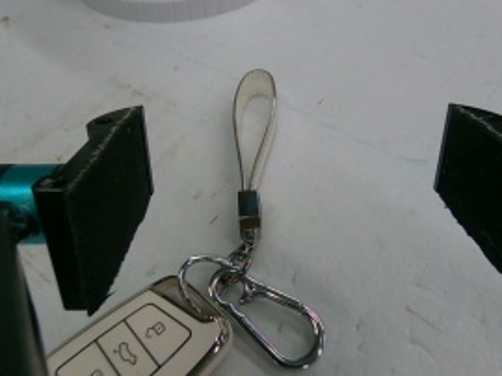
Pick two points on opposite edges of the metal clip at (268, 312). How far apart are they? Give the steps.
Physical size ≈ 1.9 cm
Opposite edges: (249, 332), (287, 294)
Size in the image = √((287 − 249)² + (332 − 294)²) = 54 px
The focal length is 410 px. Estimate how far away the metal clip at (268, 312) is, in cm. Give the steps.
Distance = focal length × physical size ÷ size in the image = 410 × 1.9 ÷ 54 = 14.4 cm
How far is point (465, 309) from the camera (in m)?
0.146
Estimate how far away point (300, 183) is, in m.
0.183
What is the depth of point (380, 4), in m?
0.277
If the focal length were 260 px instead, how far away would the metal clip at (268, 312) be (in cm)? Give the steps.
Distance = focal length × physical size ÷ size in the image = 260 × 1.9 ÷ 54 = 9.1 cm
